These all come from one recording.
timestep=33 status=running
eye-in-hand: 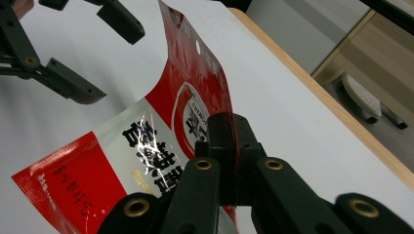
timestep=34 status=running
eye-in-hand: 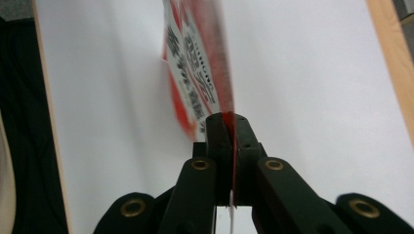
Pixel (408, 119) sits 365 mm from the camera.
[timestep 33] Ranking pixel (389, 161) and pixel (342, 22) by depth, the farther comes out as pixel (342, 22).
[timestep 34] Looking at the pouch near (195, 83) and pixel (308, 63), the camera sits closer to the pouch near (195, 83).
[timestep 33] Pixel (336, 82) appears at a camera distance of 1813 mm.
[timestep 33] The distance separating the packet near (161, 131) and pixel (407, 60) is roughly 1359 mm.
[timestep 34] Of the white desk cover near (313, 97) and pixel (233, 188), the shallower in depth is pixel (233, 188).
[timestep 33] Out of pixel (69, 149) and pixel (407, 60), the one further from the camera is pixel (407, 60).
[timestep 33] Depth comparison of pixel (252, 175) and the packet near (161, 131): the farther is the packet near (161, 131).
